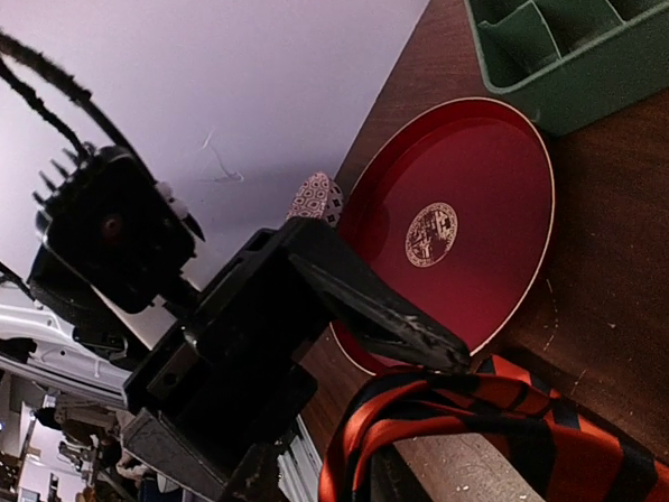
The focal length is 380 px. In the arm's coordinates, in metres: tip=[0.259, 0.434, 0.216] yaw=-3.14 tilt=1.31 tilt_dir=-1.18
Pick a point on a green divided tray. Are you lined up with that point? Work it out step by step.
Green divided tray: pixel (570, 55)
Spot straight below the gripper: (581, 453)
Offset right in the image: about 0.134 m (measured parallel to the ground, though from here the point appears left of the landing spot)
Offset up in the image: about 0.206 m
Image right, in the arm's axes = (cos(yaw), sin(yaw)) = (cos(-3.14), sin(-3.14)) = (-1.000, -0.002)
Image up, in the arm's axes = (-sin(yaw), cos(yaw)) = (0.002, -1.000)
Move = offset right * image right + offset up * image up = 0.134 * (-1.000, -0.002) + 0.206 * (0.002, -1.000) = (-0.134, -0.206) m
New position = tip + move = (0.259, 0.434) + (-0.134, -0.206) = (0.125, 0.228) m
Distance to move = sqrt((-0.134)^2 + (-0.206)^2) = 0.246 m
Lined up (within 0.02 m)? 0.246 >= 0.02, so no
